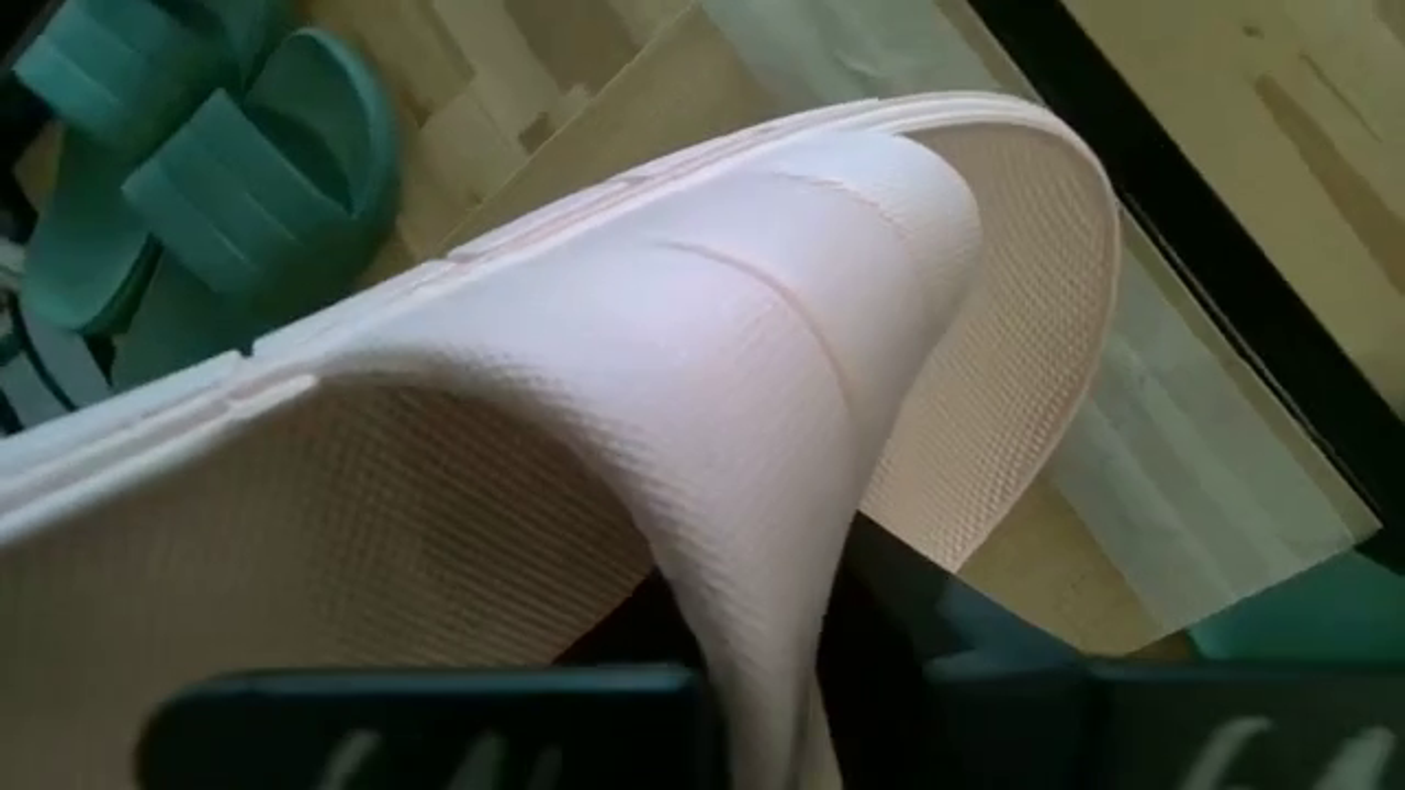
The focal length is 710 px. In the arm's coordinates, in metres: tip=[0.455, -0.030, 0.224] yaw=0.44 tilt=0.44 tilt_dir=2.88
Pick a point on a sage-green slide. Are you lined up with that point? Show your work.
Sage-green slide: pixel (266, 189)
Going straight down, the gripper lands at: (907, 403)
Gap right in the image ≈ -0.304 m
Gap up in the image ≈ 0.100 m
Image right, in the arm's axes = (cos(yaw), sin(yaw)) = (cos(0.44), sin(0.44)) = (0.905, 0.426)
Image up, in the arm's axes = (-sin(yaw), cos(yaw)) = (-0.426, 0.905)
Move = gap right × image right + gap up × image up = -0.304 × (0.905, 0.426) + 0.100 × (-0.426, 0.905) = (-0.318, -0.039) m
New position = tip + move = (0.455, -0.030) + (-0.318, -0.039) = (0.137, -0.069) m
Length of the move = √((-0.318)² + (-0.039)²) = 0.320 m
Lined up (within 0.02 m)? 0.320 ≥ 0.02, so no
